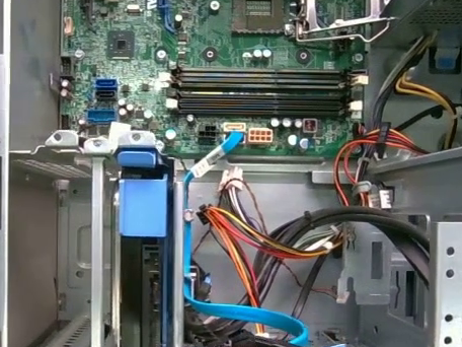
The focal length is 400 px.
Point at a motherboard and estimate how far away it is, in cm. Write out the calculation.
Location: (190, 57)
Endpoints: (62, 64), (364, 64)
Size in the image = 364 - 62 = 302 px
Real size ~ 24.4 cm
Depth = focal length * real size / size in the image = 400 * 24.4 / 302 = 32.3 cm
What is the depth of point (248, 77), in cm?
32.1
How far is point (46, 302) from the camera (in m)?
0.302
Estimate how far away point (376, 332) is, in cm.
30.6
